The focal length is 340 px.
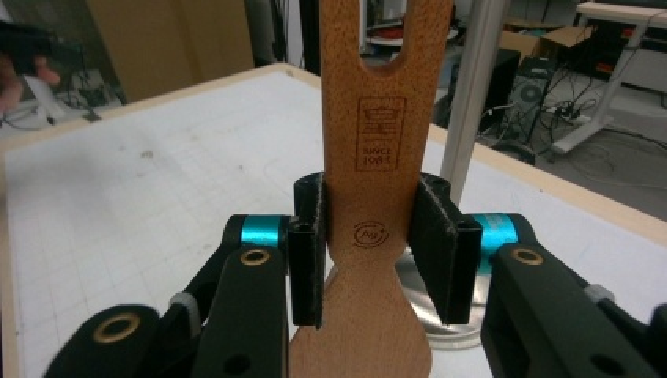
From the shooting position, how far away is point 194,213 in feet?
1.31

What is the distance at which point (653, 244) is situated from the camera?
1.096ft

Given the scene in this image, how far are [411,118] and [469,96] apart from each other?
0.15m

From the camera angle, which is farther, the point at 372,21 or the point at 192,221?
the point at 372,21

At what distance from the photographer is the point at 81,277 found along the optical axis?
12.99 inches

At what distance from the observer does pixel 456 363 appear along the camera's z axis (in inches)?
9.95

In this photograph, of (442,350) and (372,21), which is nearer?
(442,350)

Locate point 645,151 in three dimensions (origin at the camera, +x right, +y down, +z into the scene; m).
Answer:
(1.465, -0.171, 1.592)

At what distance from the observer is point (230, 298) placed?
57mm

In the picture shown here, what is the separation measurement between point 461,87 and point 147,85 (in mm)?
2001

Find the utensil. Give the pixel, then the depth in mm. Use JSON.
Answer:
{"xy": [375, 118], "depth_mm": 81}

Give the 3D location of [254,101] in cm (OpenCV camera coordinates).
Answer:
(-15.0, -16.5, 64.9)

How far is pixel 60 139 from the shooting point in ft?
1.84

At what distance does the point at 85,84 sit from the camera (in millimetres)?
1948

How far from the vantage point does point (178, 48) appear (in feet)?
5.95

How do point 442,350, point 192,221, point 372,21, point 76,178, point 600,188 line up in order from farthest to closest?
point 372,21 > point 600,188 > point 76,178 > point 192,221 > point 442,350

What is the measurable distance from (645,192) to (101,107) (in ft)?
8.90

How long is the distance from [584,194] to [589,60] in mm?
2611
